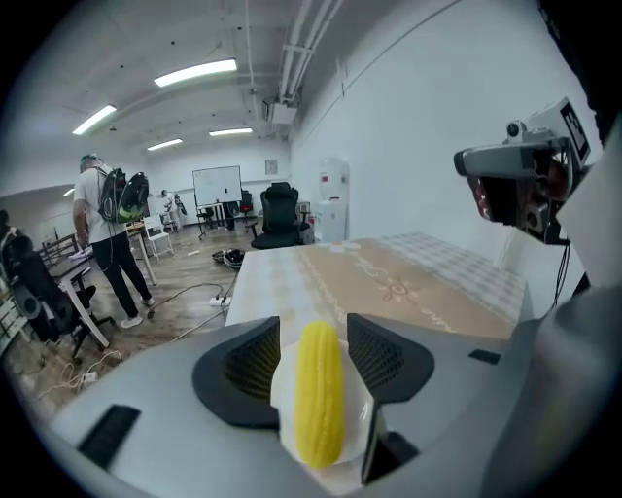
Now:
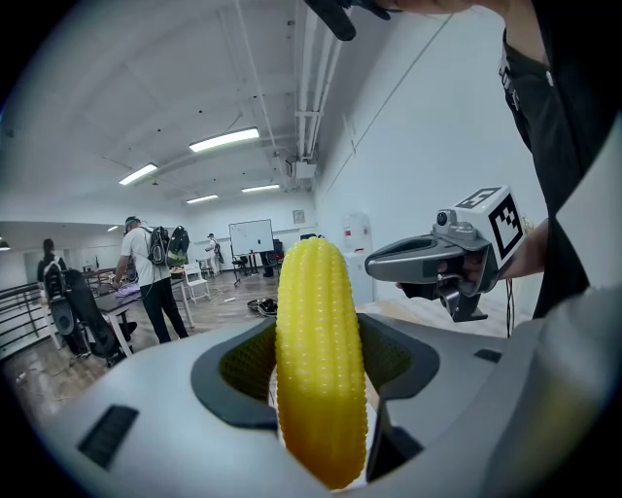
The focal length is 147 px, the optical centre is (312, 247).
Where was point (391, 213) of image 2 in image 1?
[373, 160]
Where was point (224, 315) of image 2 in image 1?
[187, 270]
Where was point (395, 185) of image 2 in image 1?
[382, 130]
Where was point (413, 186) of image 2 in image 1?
[403, 132]
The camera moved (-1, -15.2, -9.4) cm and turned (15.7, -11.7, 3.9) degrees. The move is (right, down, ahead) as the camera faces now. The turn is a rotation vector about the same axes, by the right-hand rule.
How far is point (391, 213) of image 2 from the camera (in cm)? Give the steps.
In image 1: (373, 160)
Lens distortion: too large to triangulate
Estimated depth ≈ 113.8 cm
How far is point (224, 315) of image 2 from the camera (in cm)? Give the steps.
In image 1: (187, 270)
Lens distortion: too large to triangulate
Estimated depth ≈ 247.8 cm
